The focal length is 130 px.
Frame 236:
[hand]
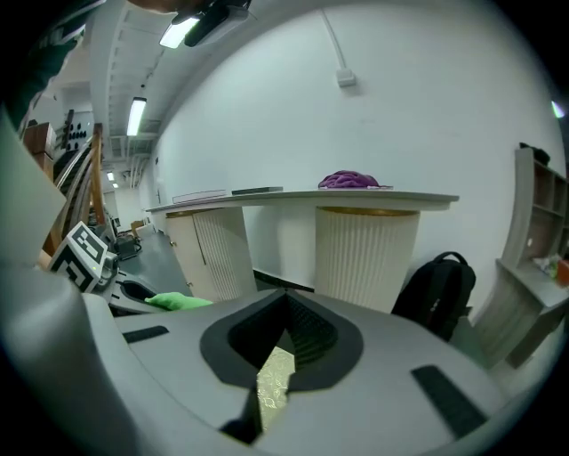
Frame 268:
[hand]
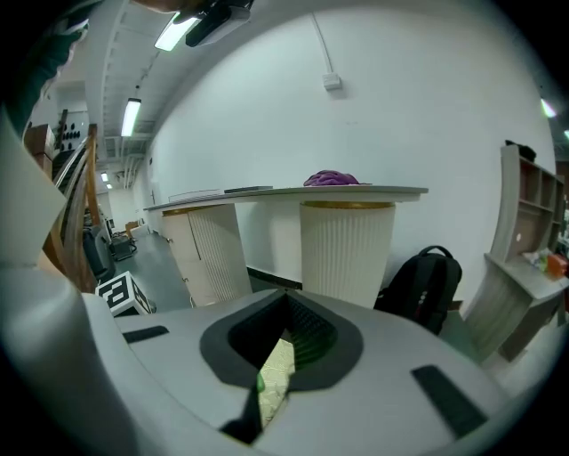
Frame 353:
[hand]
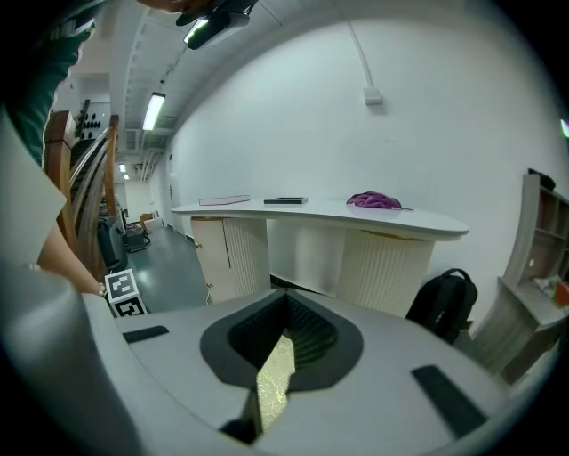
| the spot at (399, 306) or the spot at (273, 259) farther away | spot at (273, 259) |
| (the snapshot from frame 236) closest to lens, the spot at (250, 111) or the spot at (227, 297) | spot at (227, 297) |
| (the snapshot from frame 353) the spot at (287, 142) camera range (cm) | 79.3 |
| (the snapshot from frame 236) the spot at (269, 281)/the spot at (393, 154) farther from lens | spot at (269, 281) |
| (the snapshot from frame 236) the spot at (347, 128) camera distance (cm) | 52.4 |
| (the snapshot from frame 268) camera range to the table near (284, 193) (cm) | 24.8 |
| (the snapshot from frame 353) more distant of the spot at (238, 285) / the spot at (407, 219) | spot at (238, 285) |
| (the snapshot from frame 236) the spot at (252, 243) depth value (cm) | 107.9 |
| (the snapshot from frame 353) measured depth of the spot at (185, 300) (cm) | 93.1 |
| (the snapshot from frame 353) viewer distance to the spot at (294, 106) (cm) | 70.3 |
